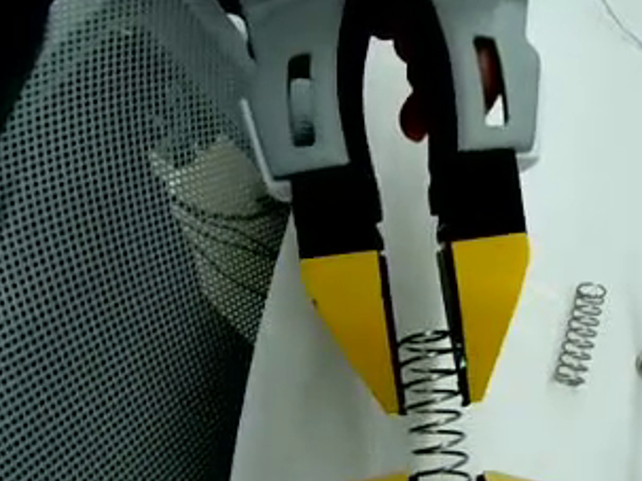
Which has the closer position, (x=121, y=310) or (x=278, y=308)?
(x=121, y=310)

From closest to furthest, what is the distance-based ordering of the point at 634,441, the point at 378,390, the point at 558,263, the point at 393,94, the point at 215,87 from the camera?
1. the point at 378,390
2. the point at 634,441
3. the point at 558,263
4. the point at 215,87
5. the point at 393,94

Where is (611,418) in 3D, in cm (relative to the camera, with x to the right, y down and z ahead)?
(13.1, 8.5, 16.5)

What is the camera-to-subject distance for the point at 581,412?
170mm

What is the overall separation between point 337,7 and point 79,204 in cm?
14.0

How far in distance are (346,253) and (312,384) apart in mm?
114

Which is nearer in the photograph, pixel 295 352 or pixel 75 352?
pixel 75 352

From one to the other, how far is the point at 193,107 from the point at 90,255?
92 mm

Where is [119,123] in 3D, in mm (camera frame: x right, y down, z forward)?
(-100, -55, 196)

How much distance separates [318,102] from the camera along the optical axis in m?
0.113

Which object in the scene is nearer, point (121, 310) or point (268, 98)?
point (268, 98)

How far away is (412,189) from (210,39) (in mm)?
141

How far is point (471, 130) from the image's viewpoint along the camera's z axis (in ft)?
0.348

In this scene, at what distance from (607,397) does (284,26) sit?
0.204 m

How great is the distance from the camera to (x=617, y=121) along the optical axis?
0.245m

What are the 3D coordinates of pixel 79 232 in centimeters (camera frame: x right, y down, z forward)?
(-11.1, -0.5, 18.2)

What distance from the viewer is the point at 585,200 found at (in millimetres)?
221

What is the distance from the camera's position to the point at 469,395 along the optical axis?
0.108 meters

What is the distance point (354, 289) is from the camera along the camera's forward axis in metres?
0.111

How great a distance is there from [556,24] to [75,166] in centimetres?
35.4

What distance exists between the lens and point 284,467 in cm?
18.9

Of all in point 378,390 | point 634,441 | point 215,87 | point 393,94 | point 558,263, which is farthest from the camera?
point 393,94

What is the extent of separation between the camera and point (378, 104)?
28.2cm
